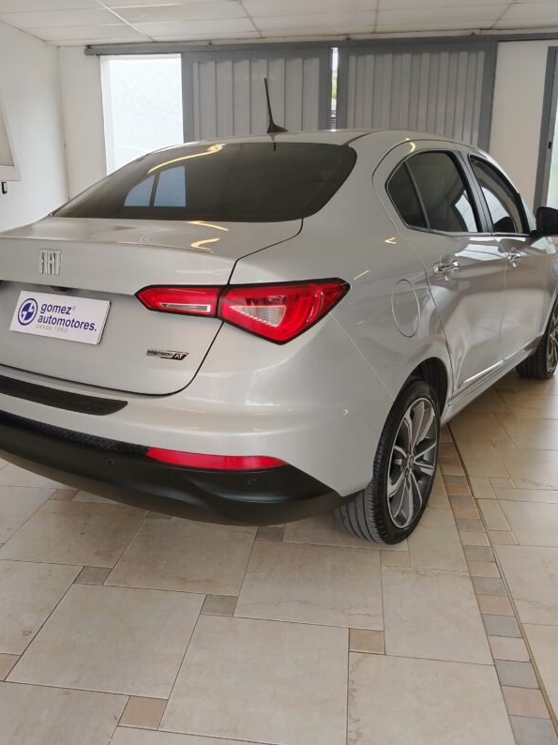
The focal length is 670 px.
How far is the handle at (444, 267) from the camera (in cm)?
235.7
